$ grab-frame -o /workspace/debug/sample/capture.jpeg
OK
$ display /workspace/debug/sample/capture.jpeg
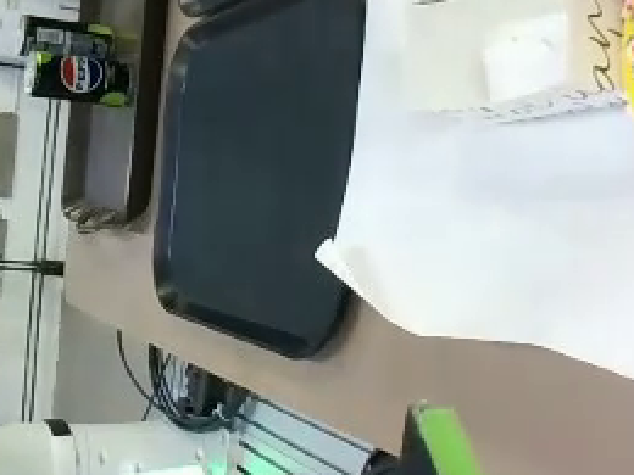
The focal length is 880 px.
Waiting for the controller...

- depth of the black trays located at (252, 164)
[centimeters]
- 68.9 cm
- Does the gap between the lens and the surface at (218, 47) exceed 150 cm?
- No
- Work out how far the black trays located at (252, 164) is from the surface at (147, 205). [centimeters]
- 25.2 cm
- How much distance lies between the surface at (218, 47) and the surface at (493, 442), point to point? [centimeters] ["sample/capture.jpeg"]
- 46.1 cm
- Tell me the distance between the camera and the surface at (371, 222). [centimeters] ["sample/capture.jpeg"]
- 46.9 cm
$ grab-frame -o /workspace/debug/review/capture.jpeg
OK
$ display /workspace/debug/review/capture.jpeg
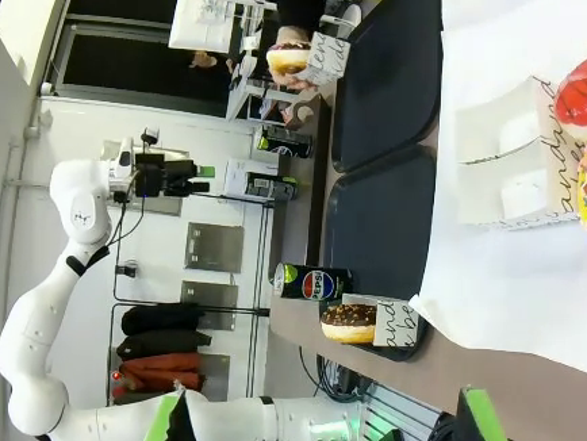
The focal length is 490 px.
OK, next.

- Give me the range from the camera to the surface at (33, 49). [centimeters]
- 296.0 cm
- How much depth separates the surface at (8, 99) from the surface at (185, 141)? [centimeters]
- 81.2 cm
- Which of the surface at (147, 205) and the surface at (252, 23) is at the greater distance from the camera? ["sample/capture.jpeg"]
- The surface at (147, 205)
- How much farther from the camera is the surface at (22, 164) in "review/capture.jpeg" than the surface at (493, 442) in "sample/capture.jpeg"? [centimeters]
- 268.1 cm
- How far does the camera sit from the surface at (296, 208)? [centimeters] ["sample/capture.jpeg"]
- 62.5 cm
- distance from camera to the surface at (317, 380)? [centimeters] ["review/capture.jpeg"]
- 114.8 cm
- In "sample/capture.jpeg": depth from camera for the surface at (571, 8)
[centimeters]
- 33.8 cm
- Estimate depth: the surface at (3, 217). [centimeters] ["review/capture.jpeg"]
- 286.8 cm
